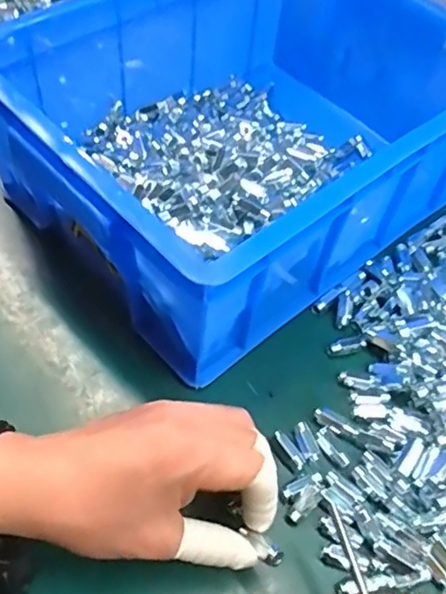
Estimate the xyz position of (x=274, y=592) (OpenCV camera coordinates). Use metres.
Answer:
(0.030, 0.173, 0.332)

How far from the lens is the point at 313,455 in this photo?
37.8cm

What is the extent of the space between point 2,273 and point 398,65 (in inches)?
15.31

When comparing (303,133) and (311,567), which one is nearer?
(311,567)

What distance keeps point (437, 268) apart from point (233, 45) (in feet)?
0.95

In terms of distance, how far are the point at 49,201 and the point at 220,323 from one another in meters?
0.17

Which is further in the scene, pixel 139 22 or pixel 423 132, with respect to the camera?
pixel 139 22

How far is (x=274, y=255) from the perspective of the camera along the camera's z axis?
1.107 feet

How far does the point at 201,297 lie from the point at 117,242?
0.09 metres

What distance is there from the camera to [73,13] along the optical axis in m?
0.44

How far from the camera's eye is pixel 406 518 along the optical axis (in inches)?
13.73

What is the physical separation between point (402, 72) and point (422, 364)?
11.23 inches

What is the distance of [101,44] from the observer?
477 millimetres

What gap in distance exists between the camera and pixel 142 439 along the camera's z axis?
0.28m

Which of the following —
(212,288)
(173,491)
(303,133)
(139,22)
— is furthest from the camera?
(303,133)

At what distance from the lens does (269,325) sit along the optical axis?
427 mm

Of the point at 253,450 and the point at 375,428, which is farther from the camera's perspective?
the point at 375,428

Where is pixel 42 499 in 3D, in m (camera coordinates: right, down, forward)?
(-0.084, 0.094, 0.267)

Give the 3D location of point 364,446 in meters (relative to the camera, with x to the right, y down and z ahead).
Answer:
(0.093, 0.099, 0.382)

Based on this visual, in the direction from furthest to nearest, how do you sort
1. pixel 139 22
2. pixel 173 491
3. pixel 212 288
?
pixel 139 22
pixel 212 288
pixel 173 491

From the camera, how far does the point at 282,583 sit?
33.6cm

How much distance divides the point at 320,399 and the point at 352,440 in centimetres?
3.8

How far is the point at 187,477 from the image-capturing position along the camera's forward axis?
0.900 ft
